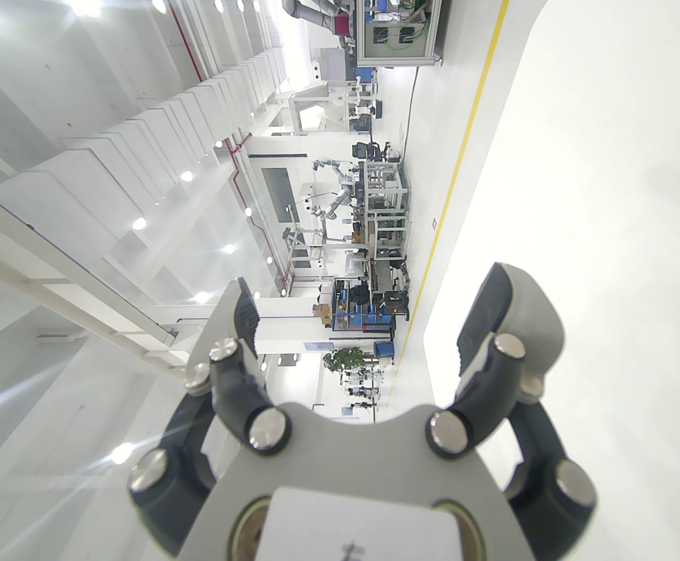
Relative to the camera, is the surface at x=571, y=333 nearer than the surface at x=454, y=26? Yes
Give me the difference in range between the surface at x=358, y=206 and the surface at x=630, y=269, the first being farther. 4.73 m
What's nearer the camera in this picture, the surface at x=461, y=209 or the surface at x=485, y=184? The surface at x=485, y=184
